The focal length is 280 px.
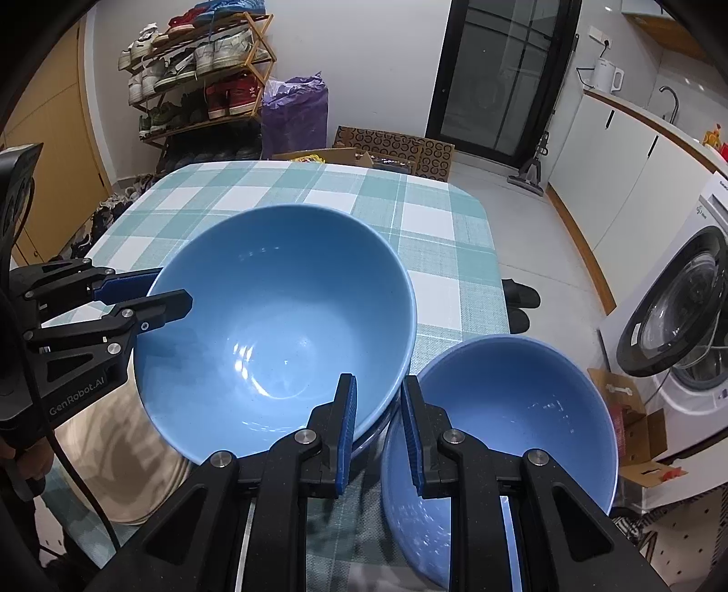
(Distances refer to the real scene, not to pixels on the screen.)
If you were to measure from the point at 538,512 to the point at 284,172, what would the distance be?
0.55 meters

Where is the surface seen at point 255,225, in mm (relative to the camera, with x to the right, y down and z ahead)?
(-88, -65, 180)

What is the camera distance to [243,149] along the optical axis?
2.928 feet

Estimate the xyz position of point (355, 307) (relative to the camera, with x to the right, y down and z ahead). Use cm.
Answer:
(-1.5, -0.6, 19.5)

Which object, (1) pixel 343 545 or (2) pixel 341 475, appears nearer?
(2) pixel 341 475

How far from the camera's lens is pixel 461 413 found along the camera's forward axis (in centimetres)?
19.3

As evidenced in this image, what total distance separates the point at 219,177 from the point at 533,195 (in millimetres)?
1813

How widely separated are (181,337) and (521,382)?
0.25 m

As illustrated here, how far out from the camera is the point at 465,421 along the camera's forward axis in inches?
7.74

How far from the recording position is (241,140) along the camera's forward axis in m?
0.92

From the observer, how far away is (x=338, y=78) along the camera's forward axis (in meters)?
0.81

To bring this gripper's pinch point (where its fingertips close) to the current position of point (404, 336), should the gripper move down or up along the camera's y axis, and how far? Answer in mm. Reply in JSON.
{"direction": "up", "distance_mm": 26}

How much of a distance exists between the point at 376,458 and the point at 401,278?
140mm

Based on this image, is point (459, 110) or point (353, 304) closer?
point (353, 304)

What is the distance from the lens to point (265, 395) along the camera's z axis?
7.30 inches

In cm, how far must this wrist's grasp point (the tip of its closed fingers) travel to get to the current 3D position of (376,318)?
6.0

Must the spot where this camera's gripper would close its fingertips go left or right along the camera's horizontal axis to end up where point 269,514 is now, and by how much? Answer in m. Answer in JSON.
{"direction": "left", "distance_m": 0.025}

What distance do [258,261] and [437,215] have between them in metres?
0.29

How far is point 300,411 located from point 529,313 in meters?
0.94

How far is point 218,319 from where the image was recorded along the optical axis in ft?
0.62

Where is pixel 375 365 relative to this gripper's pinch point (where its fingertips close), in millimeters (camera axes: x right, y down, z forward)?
(-2, -6, 40)

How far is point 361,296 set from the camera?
0.620 feet

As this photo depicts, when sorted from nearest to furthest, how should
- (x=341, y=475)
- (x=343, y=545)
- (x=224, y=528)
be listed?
(x=224, y=528)
(x=341, y=475)
(x=343, y=545)

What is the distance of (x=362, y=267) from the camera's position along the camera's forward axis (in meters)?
0.18

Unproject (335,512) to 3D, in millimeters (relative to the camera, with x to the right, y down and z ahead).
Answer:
(-31, 146, 170)

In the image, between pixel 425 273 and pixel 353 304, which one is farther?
pixel 425 273

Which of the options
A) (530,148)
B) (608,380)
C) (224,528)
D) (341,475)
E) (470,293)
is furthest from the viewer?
(530,148)
